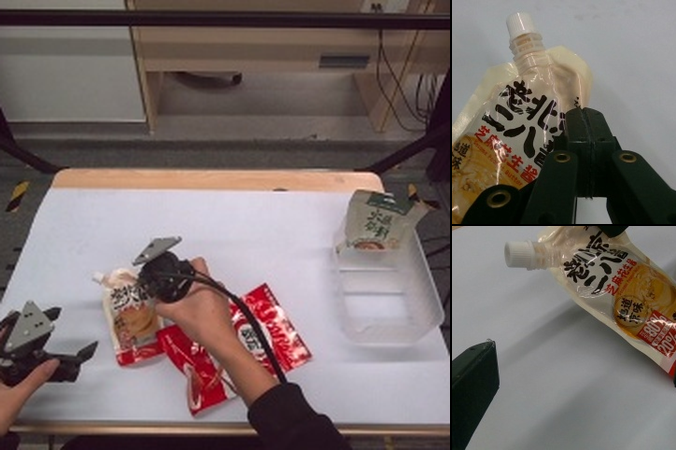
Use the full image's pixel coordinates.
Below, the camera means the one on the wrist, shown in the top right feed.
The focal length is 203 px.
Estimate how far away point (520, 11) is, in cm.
26.0
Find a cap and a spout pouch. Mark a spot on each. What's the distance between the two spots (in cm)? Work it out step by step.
Cap: at (521, 22), depth ≈ 10.5 cm
Spout pouch: at (507, 140), depth ≈ 9.6 cm
Offset across the image ≈ 6.1 cm
Depth offset = 10.5 − 9.6 = 0.9 cm
Straight-line distance = √(offset across the image² + depth offset²) = √(6.1² + 0.9²) = 6.2 cm
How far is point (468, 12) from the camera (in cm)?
25.4
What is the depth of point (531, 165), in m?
0.092
